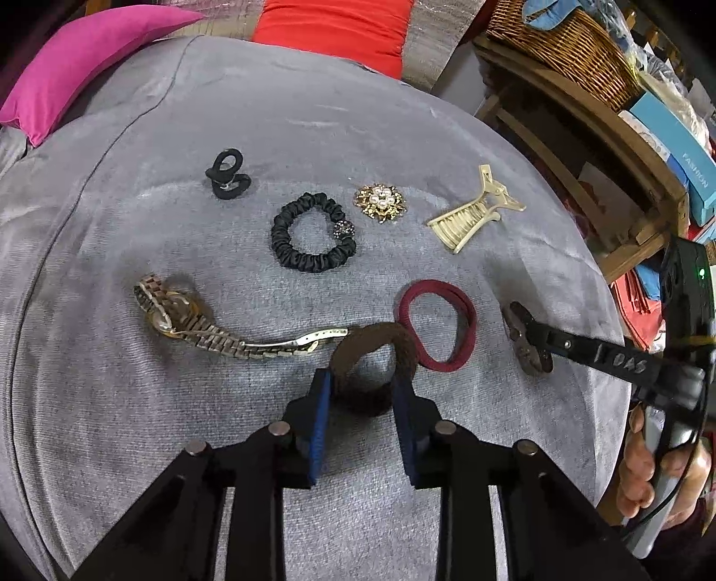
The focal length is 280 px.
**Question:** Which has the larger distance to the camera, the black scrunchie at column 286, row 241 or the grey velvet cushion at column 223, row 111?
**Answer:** the grey velvet cushion

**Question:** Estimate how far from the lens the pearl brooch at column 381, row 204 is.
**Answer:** 0.186 m

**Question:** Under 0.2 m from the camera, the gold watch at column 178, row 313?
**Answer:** yes

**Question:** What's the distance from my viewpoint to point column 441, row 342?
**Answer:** 0.156 m

